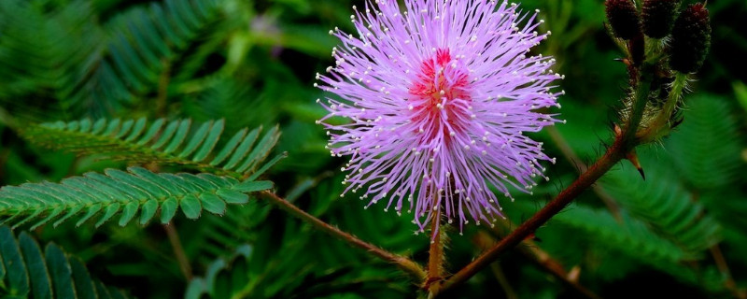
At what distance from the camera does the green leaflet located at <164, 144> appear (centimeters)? 9.7
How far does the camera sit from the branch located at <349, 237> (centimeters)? 8.6
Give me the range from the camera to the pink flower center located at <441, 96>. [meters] 0.088
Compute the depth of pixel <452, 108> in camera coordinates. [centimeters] 8.9
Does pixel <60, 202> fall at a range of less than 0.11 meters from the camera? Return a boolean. true
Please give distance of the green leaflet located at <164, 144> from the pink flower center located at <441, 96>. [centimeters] 2.7
